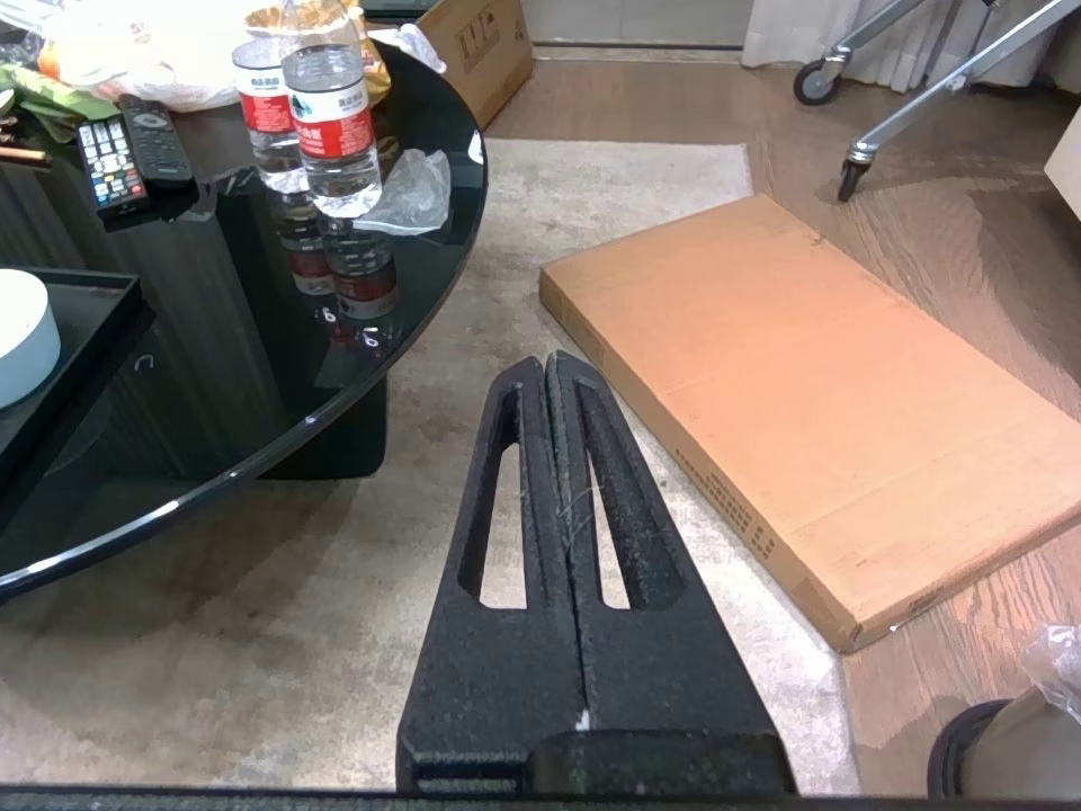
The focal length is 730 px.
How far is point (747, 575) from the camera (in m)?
0.874
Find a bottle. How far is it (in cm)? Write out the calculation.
Position in the image: (322, 63)
Opposite edges: (291, 112), (367, 101)
Size in the image = √((367 - 291)² + (112 - 101)²) = 77 px
Physical size ≈ 6.2 cm
Distance = focal length × physical size / size in the image = 730 × 6.2 / 77 = 58.8 cm
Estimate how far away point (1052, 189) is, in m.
1.484
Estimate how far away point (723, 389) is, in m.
0.999
